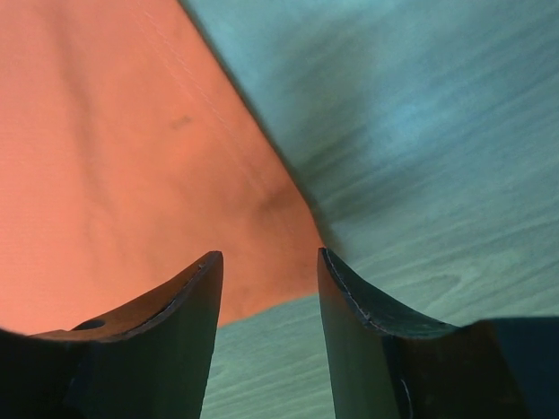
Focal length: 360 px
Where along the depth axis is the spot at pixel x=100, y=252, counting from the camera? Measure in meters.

It's about 0.191 m away.

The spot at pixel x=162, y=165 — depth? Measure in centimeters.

Looks like 16.3 cm.

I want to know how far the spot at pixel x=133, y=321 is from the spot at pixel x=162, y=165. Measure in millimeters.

100 mm or so.

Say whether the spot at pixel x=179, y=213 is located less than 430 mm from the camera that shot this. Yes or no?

yes

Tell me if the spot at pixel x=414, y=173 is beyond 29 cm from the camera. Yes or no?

no

